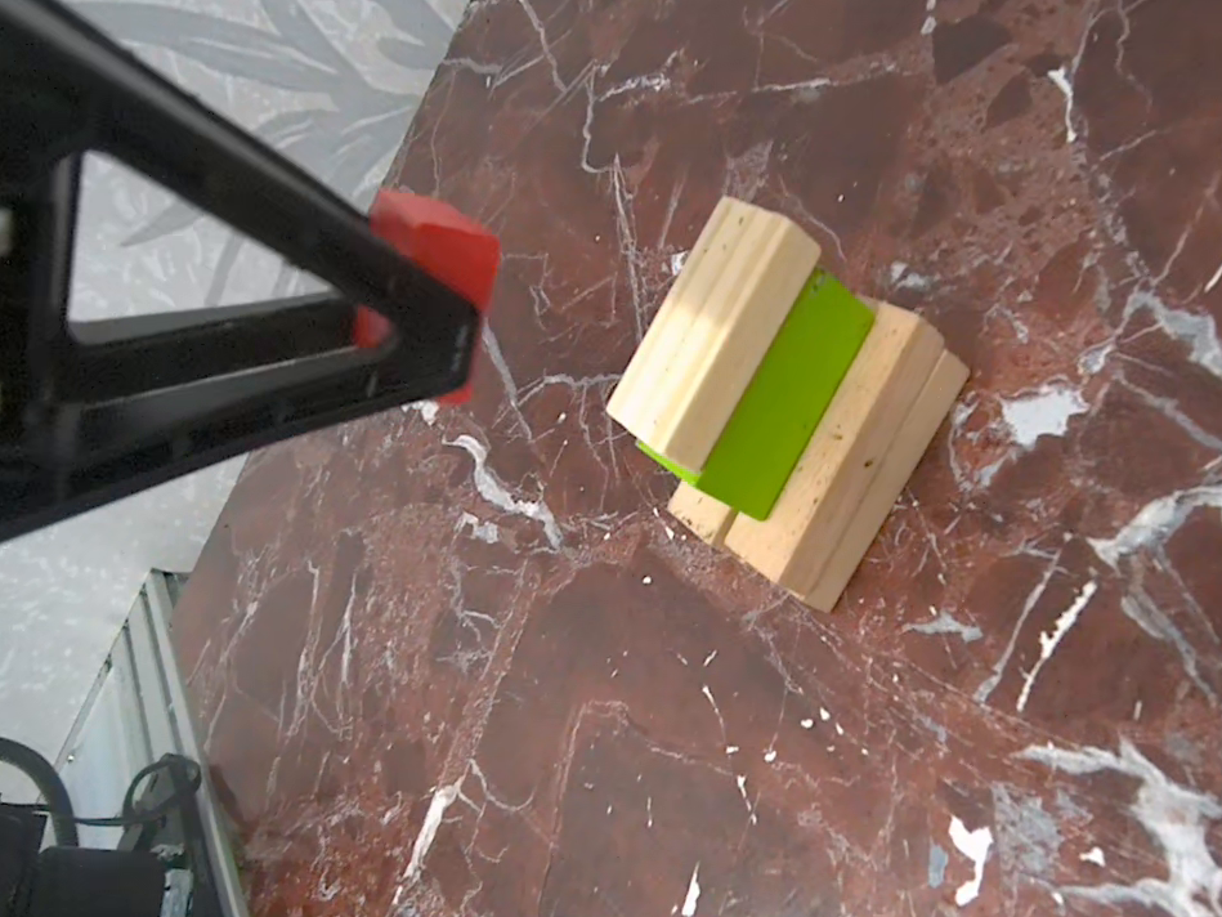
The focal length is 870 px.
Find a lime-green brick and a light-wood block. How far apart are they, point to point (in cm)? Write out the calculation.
Lime-green brick: at (762, 442), depth ~ 22.5 cm
Light-wood block: at (788, 544), depth ~ 22.9 cm
Difference across the image ~ 2.6 cm
Depth difference = 22.9 - 22.5 = 0.4 cm
Distance = sqrt(difference across the image**2 + depth difference**2) = sqrt(2.6**2 + 0.4**2) = 2.6 cm
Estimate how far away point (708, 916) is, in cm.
24.4
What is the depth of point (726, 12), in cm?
38.9
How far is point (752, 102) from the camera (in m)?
0.35
